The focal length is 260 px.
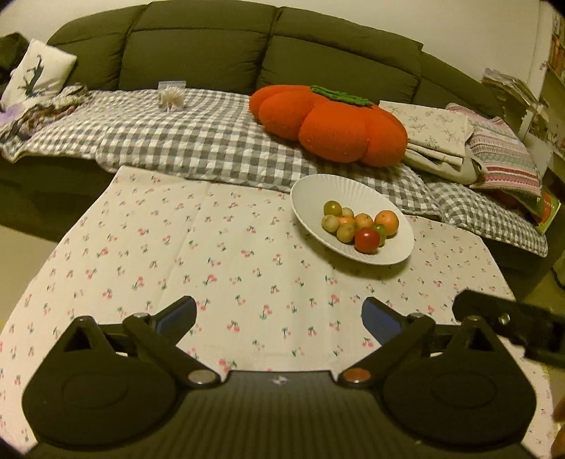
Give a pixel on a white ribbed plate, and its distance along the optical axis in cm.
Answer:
(311,191), 42.4 cm

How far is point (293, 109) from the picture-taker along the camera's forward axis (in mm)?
434

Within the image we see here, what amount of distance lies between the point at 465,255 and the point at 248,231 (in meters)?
0.422

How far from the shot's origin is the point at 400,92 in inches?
30.67

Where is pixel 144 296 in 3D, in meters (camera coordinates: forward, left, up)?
(0.258, 0.148, -0.065)

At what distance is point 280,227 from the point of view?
38.3 centimetres

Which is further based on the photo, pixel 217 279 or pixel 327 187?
pixel 327 187

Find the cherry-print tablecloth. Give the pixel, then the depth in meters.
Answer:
[211,268], 0.310 meters

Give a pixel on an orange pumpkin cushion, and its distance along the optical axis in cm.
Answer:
(332, 124), 42.0 cm

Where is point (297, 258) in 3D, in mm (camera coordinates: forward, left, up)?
(343, -25, -28)

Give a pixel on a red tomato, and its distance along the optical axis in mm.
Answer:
(367, 240), 341 mm

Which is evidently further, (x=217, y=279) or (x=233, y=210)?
(x=233, y=210)

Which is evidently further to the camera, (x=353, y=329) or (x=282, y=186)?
(x=282, y=186)

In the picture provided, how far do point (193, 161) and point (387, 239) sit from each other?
351 mm

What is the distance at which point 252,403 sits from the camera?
52 millimetres

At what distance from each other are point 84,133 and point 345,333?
622 mm

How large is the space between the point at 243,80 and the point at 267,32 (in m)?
0.219

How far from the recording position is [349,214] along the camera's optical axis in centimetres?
41.0

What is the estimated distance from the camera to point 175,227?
0.349 metres

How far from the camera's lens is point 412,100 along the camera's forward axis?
802mm

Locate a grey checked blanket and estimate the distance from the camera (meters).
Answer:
(176, 141), 0.433 meters

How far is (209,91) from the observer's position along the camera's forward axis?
0.740m
